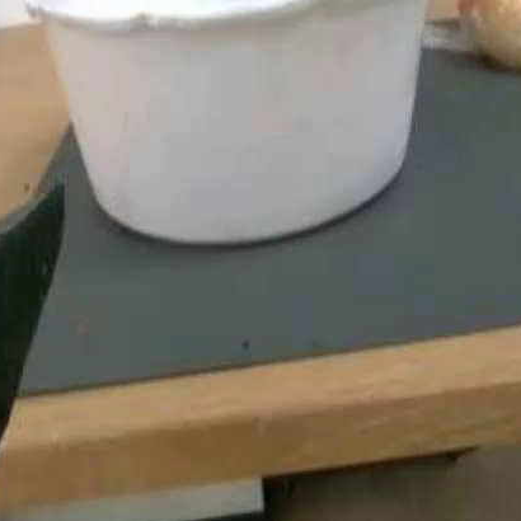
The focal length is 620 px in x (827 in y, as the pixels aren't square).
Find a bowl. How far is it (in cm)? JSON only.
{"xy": [239, 71], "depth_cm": 25.6}
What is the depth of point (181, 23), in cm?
24.5
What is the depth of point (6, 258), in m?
0.10
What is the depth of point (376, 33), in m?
0.27
